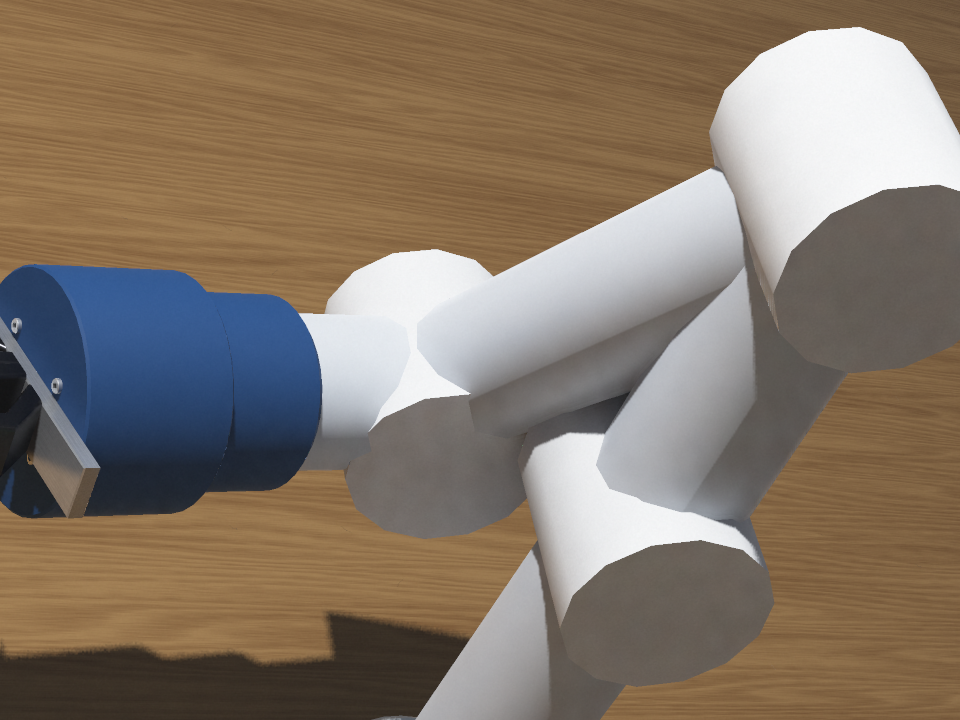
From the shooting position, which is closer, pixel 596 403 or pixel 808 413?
pixel 808 413

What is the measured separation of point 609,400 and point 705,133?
70.9 centimetres

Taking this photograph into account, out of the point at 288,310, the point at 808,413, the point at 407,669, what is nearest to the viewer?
the point at 808,413

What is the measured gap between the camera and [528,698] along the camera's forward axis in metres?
0.80

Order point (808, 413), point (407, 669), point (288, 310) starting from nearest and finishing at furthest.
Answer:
point (808, 413) < point (288, 310) < point (407, 669)

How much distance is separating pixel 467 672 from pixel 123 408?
178 millimetres

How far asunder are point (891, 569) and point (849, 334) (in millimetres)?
539

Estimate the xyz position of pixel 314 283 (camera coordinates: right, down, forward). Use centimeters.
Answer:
(-8.4, -3.9, 115.2)

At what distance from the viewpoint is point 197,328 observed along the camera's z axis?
73.9cm

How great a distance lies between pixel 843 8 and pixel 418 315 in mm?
976

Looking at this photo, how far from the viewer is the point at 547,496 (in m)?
0.78

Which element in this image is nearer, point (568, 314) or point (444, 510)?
point (568, 314)

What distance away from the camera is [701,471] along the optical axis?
2.406ft

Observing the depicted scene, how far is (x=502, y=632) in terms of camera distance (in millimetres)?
804

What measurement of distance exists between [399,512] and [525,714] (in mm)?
86

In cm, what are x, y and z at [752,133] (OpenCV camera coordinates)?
(8.3, -6.9, 69.3)

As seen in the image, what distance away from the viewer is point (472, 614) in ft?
3.35

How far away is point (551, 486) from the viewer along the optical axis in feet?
2.54

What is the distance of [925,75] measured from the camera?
2.340 ft

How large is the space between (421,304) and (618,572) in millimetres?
140

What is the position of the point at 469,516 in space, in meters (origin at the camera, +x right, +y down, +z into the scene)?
(-0.004, 0.057, 0.833)

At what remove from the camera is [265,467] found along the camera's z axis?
2.526ft

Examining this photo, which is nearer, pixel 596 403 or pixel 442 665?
pixel 596 403
